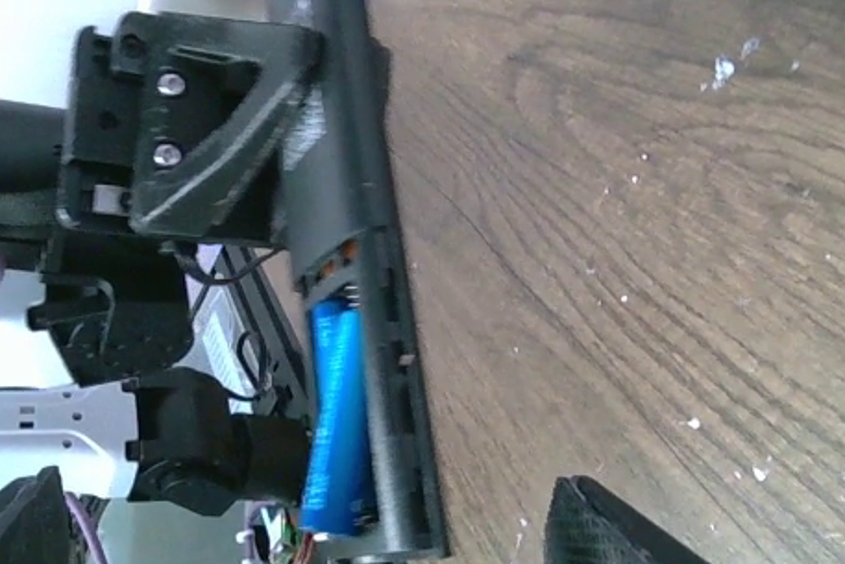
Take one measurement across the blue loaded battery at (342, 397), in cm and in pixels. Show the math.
True span ≈ 4.4 cm
Edges: (334, 535), (348, 308)
Span in the image = √((348 − 334)² + (535 − 308)²) = 227 px
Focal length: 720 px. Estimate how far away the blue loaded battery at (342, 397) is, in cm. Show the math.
Depth = focal length × true span ÷ span in the image = 720 × 4.4 ÷ 227 = 14.0 cm
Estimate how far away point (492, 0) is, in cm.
49.4
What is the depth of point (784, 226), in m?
0.299
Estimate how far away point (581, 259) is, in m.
0.384
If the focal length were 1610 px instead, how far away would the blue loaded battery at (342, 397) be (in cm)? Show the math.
Depth = focal length × true span ÷ span in the image = 1610 × 4.4 ÷ 227 = 31.2 cm
